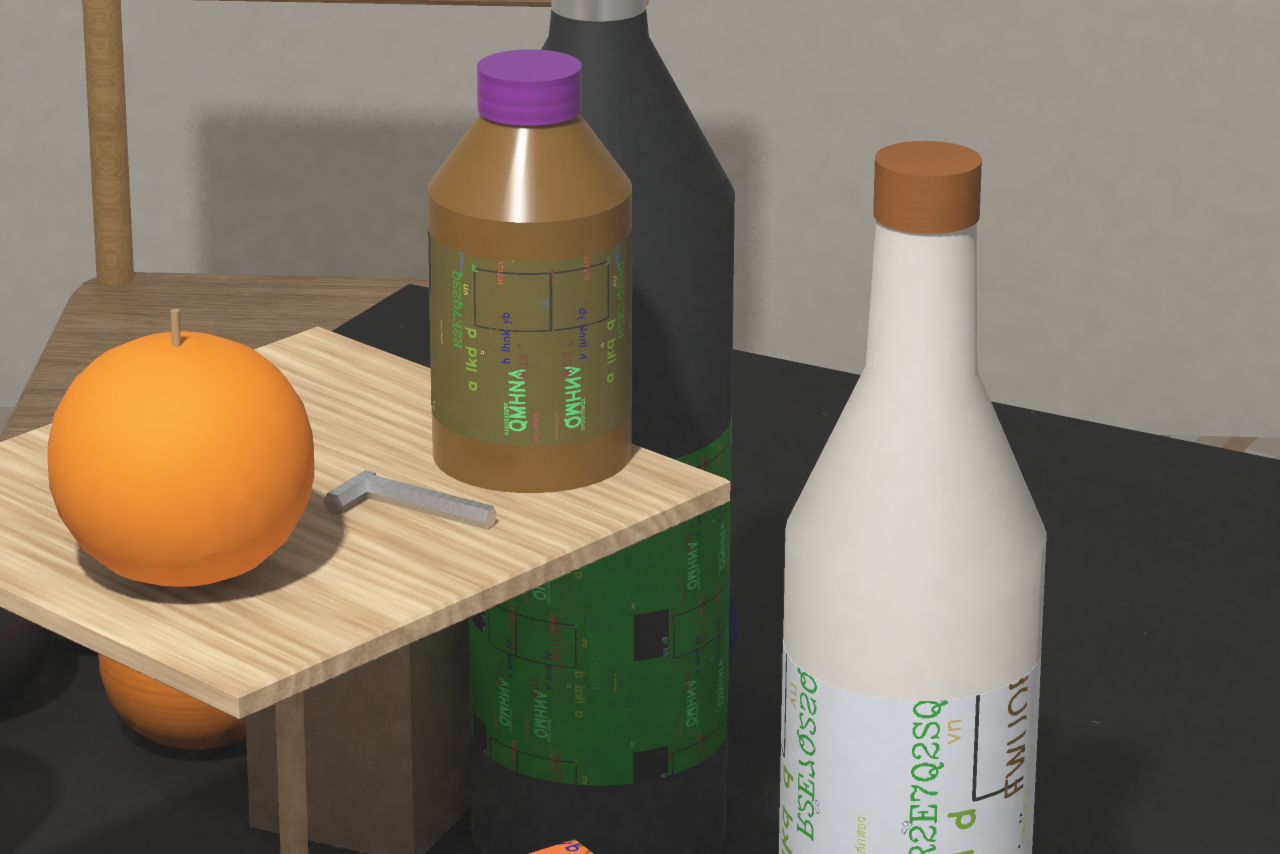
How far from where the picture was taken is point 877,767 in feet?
3.857

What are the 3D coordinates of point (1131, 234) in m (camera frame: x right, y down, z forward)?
(0.468, -0.183, 3.880)

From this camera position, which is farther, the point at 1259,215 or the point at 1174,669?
the point at 1259,215

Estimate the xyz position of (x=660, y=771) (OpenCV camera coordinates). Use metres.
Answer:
(0.007, 0.115, 1.354)

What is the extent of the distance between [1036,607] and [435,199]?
0.210m

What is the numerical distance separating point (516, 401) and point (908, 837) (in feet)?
0.559

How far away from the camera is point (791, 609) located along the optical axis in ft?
3.883

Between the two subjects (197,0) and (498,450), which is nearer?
(498,450)

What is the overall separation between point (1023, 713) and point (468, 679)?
272mm

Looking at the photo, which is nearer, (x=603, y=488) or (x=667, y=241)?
(x=603, y=488)

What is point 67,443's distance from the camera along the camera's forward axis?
109.9 centimetres

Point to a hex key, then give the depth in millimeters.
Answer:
[409,499], 1171 millimeters

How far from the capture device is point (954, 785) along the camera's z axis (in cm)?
117.8

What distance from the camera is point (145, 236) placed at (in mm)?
3935

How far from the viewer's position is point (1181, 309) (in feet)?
12.820

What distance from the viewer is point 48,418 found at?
2811 mm

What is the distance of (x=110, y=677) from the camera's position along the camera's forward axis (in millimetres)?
1437

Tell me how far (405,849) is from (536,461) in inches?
9.64
